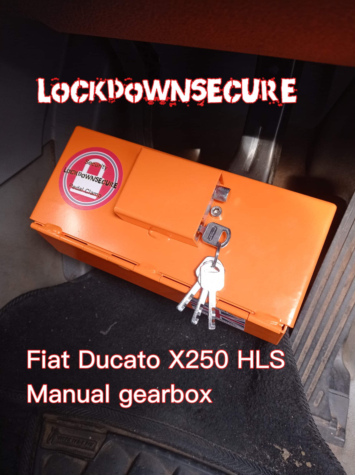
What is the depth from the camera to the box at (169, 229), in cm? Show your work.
Opposite edges: (52, 170), (312, 275)
Physical size parallel to the image plane ≈ 34.0 cm
Size in the image = √((312 - 52)² + (275 - 170)²) = 280 px
Focal length ≈ 380 px
Distance from the camera = focal length × physical size / size in the image = 380 × 34.0 / 280 = 46.1 cm
